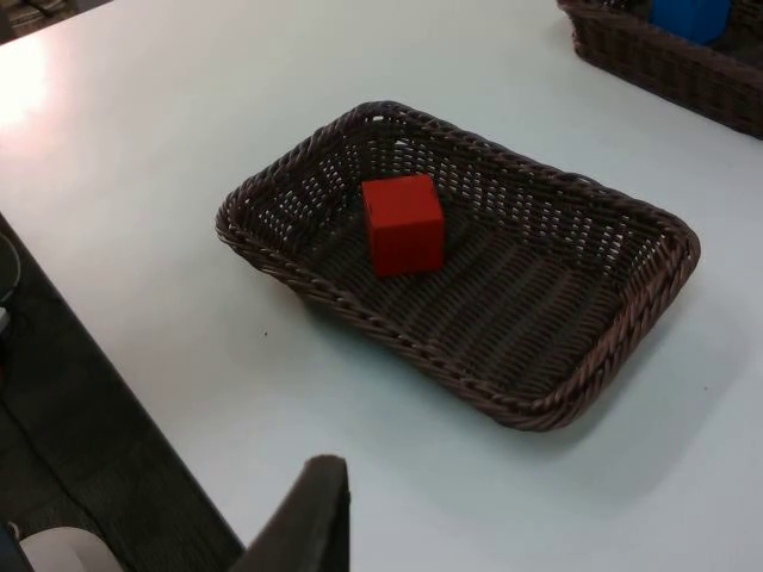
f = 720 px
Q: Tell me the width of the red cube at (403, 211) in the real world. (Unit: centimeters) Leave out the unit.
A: 5.0
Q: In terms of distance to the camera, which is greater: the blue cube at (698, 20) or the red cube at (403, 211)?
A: blue cube
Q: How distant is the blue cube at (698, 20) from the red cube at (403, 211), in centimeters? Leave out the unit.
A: 36.7
